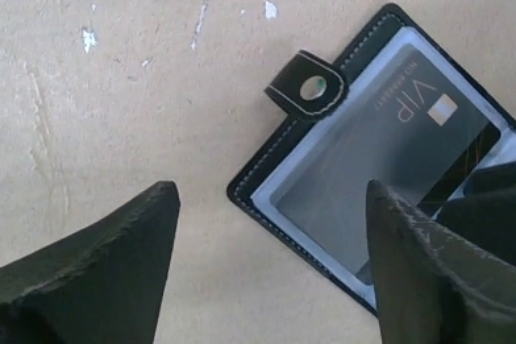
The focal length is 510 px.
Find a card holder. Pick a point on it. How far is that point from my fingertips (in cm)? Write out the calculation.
Where the fingertips would meet: at (270, 192), depth ≈ 14.8 cm
Card holder: at (390, 111), depth ≈ 21.2 cm
Ahead = object depth - fingertip depth = 21.2 - 14.8 = 6.4 cm
Right of the fingertips ≈ 4.6 cm
Down from the fingertips ≈ -2.3 cm
Total distance = √(ahead² + right² + down²) = √(6.4² + 4.6² + (-2.3)²) = 8.2 cm
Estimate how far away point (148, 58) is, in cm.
20.0
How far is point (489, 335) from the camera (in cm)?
5.7
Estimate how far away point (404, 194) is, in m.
0.213
